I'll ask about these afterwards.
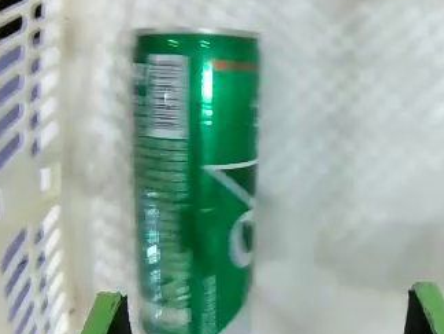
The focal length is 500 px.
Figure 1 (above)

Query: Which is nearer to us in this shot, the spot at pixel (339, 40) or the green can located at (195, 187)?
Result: the green can located at (195, 187)
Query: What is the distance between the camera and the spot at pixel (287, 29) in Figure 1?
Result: about 8.4 inches
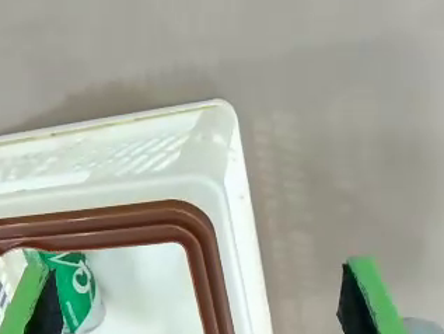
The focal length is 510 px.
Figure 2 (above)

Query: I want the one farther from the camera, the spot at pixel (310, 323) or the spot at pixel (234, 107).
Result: the spot at pixel (310, 323)
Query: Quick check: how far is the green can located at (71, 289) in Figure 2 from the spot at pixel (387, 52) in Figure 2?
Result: about 12.8 inches
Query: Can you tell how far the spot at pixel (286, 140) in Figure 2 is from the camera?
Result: about 15.8 inches
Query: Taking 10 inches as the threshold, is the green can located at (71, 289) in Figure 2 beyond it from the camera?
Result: yep
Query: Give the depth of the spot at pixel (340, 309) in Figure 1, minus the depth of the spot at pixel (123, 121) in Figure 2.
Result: -6.0 inches
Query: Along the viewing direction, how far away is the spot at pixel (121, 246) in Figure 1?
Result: about 9.6 inches
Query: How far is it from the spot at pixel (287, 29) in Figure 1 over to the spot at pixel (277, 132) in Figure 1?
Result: about 1.8 inches
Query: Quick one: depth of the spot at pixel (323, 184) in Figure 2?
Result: about 16.3 inches
